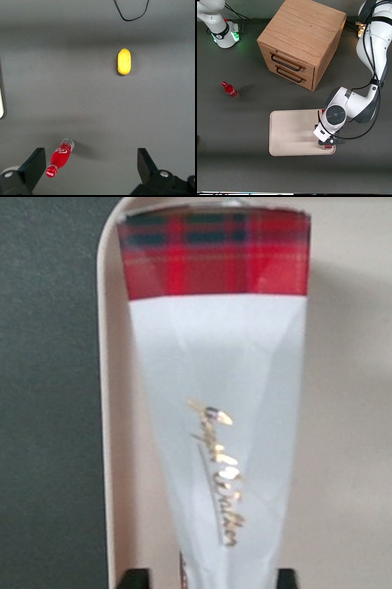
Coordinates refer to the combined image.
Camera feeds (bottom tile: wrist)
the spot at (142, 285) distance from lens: 13 cm
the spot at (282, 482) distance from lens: 13 cm
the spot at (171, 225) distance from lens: 12 cm
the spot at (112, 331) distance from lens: 22 cm
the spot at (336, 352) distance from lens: 21 cm
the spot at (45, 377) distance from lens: 23 cm
